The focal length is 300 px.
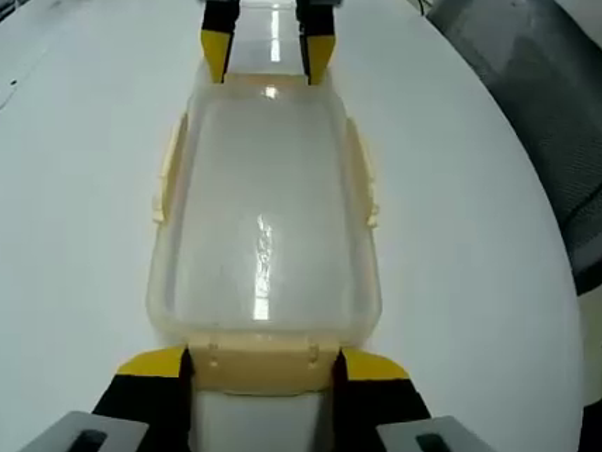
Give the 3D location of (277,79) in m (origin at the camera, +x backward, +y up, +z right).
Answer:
(-0.208, 0.112, -0.016)

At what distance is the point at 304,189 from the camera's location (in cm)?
16.8

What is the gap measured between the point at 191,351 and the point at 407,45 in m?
0.37

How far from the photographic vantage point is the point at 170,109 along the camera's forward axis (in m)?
0.20

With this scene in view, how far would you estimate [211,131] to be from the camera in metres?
0.18

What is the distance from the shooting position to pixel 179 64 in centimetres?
22.7

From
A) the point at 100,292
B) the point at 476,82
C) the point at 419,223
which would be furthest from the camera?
the point at 476,82

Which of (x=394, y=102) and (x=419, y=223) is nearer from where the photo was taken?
(x=419, y=223)

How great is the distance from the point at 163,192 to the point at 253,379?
0.10 m

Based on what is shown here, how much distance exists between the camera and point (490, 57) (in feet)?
1.08

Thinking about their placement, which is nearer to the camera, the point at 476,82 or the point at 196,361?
the point at 196,361

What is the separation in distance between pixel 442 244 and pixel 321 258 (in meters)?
0.08

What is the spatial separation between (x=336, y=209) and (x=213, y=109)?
0.365 feet

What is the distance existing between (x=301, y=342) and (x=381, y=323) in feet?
0.17

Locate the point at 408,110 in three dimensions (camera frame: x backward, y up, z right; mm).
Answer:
(-224, 94, 92)

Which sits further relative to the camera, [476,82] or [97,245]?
[476,82]

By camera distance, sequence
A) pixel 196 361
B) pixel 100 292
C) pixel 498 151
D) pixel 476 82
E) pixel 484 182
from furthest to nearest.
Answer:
pixel 476 82, pixel 498 151, pixel 484 182, pixel 100 292, pixel 196 361

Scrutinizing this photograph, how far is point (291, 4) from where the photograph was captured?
0.32 meters

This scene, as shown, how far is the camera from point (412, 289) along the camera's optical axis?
152mm

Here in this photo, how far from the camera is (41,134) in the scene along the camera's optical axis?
0.17m

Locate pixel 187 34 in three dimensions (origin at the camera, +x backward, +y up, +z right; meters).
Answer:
(-0.258, 0.209, -0.118)

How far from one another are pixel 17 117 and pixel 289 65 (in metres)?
0.28

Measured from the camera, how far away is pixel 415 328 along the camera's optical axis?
14.2 centimetres
